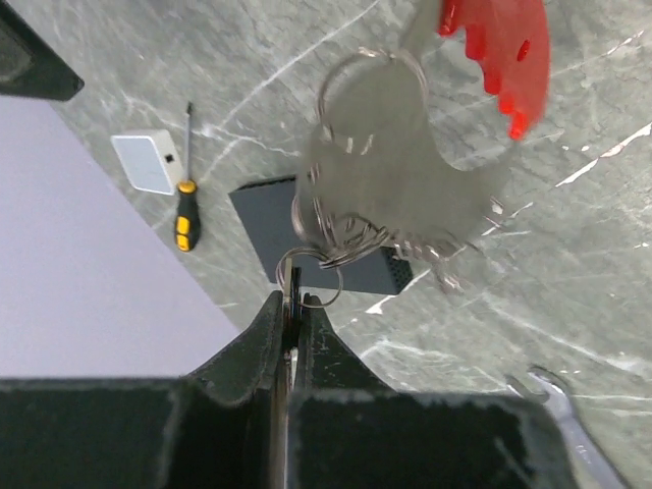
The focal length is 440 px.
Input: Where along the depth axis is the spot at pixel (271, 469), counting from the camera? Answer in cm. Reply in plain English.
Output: Estimated at 6 centimetres.
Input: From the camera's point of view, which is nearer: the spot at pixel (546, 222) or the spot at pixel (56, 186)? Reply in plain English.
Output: Pretty sure it's the spot at pixel (546, 222).
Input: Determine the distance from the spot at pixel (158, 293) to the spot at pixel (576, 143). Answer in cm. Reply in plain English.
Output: It's about 55 centimetres.
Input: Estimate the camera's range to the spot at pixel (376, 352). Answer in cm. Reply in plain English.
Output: It's about 43 centimetres away.
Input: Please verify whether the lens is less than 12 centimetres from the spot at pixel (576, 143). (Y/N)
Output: N
